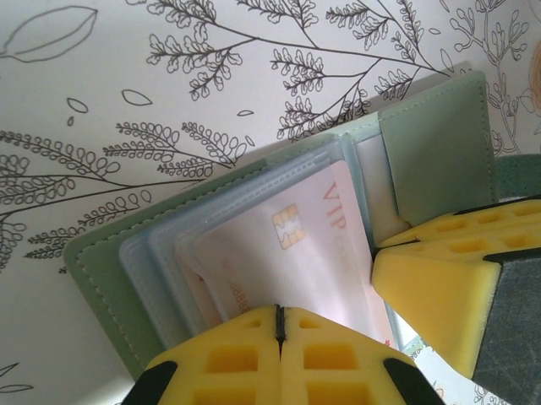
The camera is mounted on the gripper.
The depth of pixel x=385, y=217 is 12.4 cm.
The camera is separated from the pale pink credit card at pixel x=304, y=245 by 10.0 cm.
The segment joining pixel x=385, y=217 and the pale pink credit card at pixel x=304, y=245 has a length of 4.1 cm.
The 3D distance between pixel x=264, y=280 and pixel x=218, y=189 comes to 2.9 cm.
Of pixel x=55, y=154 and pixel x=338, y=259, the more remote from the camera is pixel x=338, y=259.
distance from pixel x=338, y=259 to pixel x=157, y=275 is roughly 5.7 cm
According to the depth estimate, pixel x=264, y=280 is 9.5 cm from the camera.
